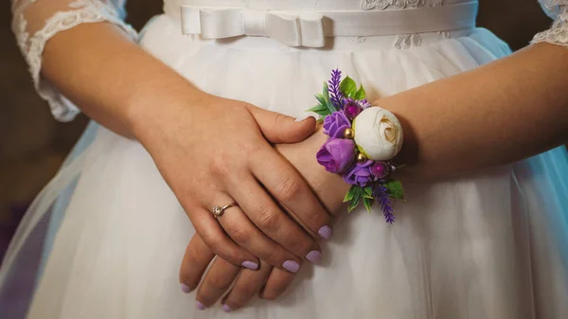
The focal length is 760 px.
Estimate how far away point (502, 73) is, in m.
0.630
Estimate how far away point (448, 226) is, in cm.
65.7
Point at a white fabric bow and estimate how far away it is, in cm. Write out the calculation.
Position in the image: (255, 25)
Opposite edges: (183, 19), (323, 30)
Span in pixels = √((323 - 183)² + (30 - 19)²) = 140 px
Real span ≈ 12.5 cm
Depth = focal length × real span / span in pixels = 760 × 12.5 / 140 = 67.9 cm
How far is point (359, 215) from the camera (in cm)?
64.1
